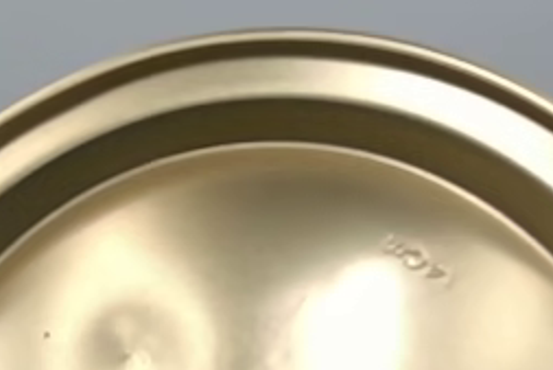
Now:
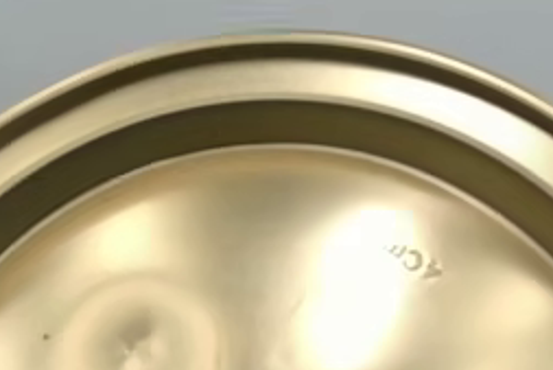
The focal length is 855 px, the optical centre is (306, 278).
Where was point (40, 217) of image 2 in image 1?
moved
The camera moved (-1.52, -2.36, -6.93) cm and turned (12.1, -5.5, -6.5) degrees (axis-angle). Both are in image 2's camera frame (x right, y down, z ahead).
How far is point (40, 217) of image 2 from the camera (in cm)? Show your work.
Same point in image 1: it moved, so can't triangulate
Depth by eye ≈ 15.7 cm
